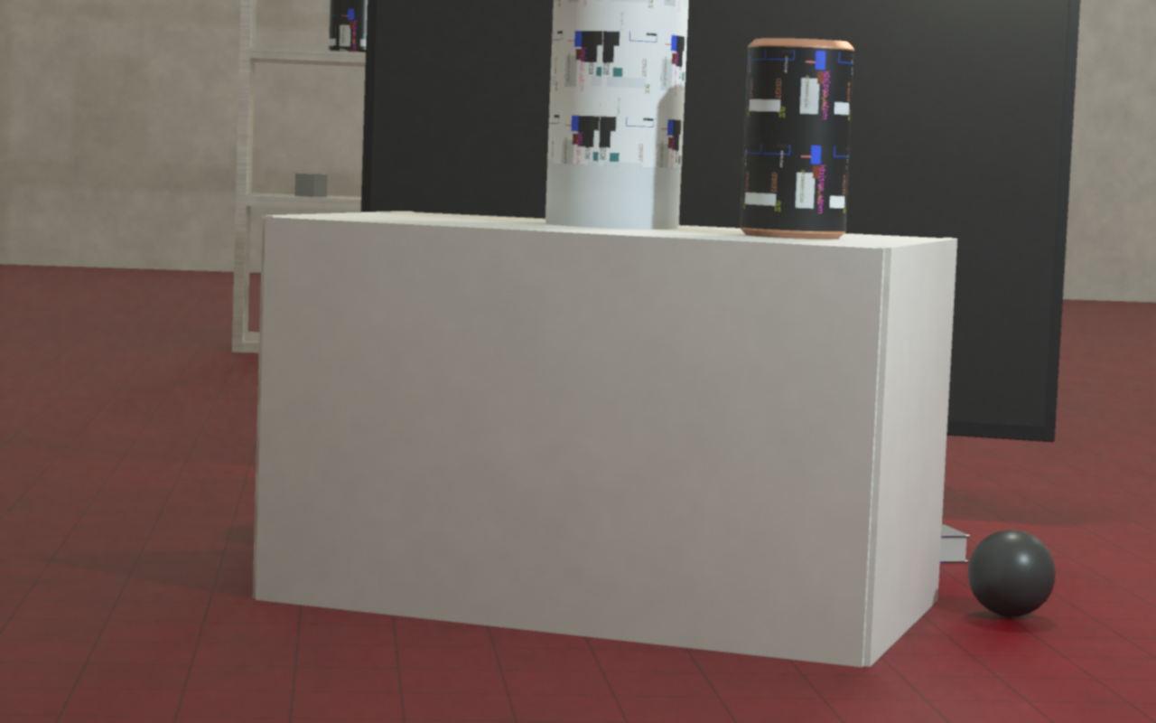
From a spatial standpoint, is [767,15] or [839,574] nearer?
[839,574]

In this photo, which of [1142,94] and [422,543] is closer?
[422,543]

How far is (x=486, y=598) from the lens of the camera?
140.1 centimetres

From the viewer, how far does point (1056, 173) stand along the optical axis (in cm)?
184.9

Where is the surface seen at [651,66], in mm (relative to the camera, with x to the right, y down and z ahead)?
(47, -189, 1459)

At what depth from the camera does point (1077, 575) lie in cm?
165.7

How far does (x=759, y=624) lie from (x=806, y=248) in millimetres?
224

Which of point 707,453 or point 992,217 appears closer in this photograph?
point 707,453

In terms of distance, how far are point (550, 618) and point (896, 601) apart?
0.212 metres

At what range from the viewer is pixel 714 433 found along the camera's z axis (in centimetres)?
134.6

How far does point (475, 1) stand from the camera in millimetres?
1949

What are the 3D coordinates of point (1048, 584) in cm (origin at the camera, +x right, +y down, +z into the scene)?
(30.4, 14.4, 147.3)

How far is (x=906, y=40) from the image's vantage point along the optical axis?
1868mm

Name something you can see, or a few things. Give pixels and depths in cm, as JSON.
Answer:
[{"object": "ball", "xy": [1011, 573], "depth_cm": 146.5}]

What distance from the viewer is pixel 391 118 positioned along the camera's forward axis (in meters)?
1.974

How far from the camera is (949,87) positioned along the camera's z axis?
1863 millimetres

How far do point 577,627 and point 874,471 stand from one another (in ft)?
0.681

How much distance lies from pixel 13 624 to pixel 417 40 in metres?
0.775
